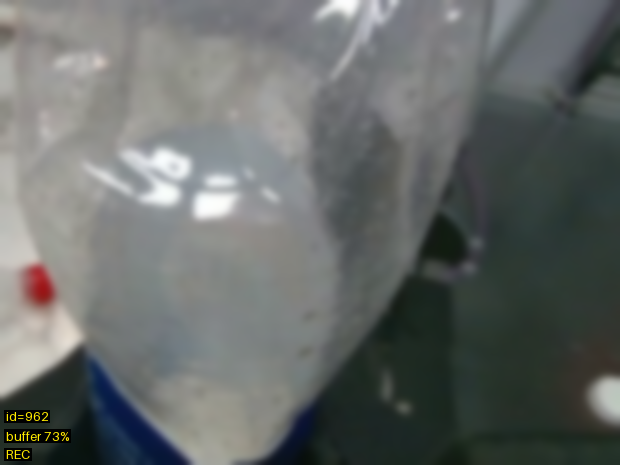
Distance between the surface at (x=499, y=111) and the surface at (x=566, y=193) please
My estimate is 0.131 m.
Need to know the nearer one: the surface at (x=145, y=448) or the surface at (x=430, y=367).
The surface at (x=145, y=448), by the look of it.
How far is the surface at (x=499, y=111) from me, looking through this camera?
I'd estimate 0.836 m.
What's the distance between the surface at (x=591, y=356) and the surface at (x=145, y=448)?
Best guess: 0.632 m.
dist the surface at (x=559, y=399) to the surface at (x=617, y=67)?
Estimated: 0.556 m.
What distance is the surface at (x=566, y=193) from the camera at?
About 0.777 m.
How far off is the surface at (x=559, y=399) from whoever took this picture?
0.607 m or so.
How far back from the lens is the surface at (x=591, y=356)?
Its depth is about 0.644 m.
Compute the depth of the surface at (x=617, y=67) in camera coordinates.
Close to 0.965 m.
